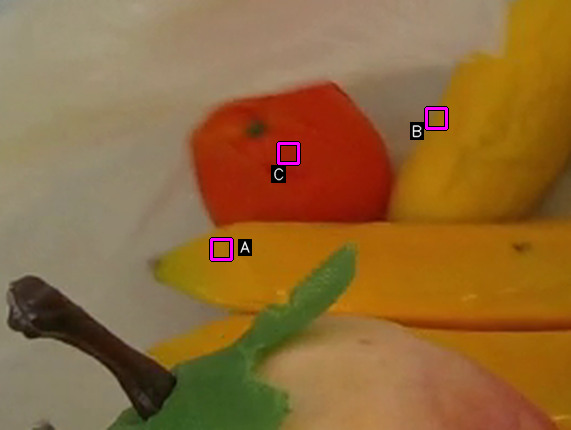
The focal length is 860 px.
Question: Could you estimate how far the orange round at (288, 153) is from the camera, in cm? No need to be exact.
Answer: 30

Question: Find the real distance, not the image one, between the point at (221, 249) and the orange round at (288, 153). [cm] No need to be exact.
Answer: 4

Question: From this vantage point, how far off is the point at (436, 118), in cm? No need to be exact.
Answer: 30

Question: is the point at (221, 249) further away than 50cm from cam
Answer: no

